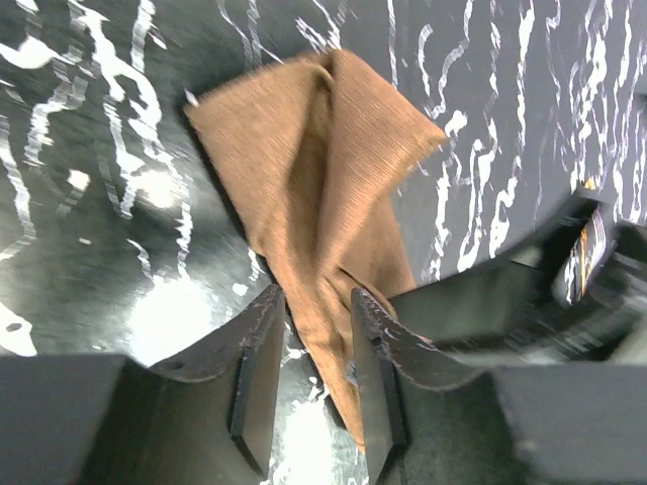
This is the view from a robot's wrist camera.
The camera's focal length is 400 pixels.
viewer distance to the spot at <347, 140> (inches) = 7
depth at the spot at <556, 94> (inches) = 13
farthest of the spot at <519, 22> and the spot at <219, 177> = spot at <519, 22>
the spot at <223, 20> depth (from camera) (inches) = 7
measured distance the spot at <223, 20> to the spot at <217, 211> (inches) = 4
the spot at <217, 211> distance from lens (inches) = 8
